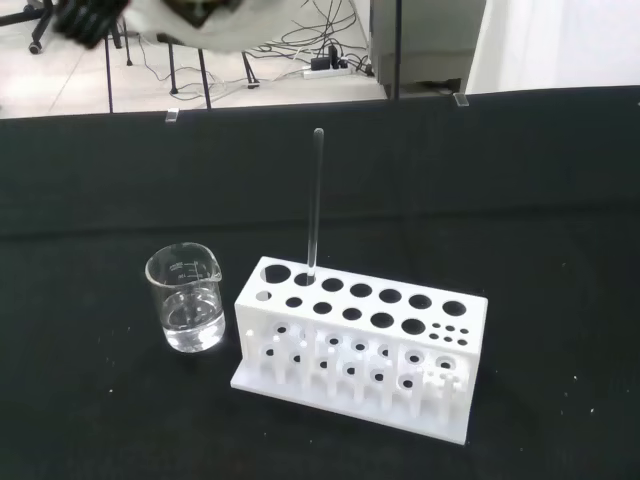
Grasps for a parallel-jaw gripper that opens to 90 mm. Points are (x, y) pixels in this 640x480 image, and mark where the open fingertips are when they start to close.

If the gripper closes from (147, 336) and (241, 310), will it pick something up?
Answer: No

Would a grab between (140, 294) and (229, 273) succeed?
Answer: Yes

